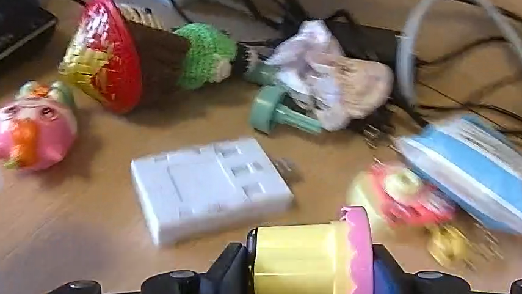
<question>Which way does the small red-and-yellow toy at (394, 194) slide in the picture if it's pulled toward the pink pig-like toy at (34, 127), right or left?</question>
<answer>left</answer>
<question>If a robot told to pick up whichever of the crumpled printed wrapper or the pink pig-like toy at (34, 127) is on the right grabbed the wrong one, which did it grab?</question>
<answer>the pink pig-like toy</answer>
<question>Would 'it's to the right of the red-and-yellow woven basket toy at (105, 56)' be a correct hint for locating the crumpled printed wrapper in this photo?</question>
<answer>yes</answer>
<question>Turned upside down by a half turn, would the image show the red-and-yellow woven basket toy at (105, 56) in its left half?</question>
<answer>no</answer>
